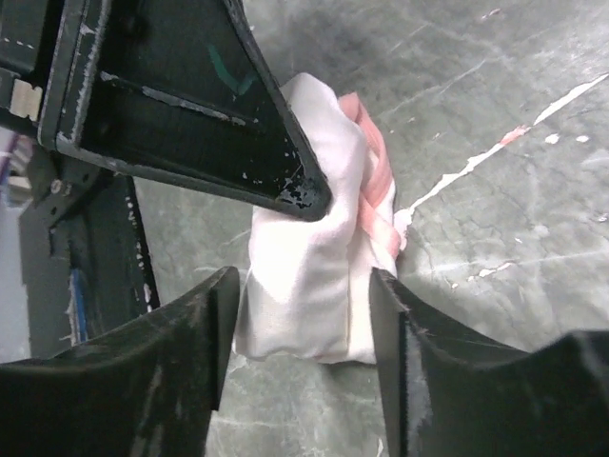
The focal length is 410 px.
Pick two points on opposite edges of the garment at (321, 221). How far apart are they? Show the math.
Actual size ≈ 5.5 cm
Opposite edges: (253, 212), (398, 233)
Apparent size = √((398 - 253)² + (233 - 212)²) = 147 px
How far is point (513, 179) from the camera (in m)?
0.141
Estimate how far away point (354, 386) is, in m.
0.154
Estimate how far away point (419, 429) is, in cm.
8.1
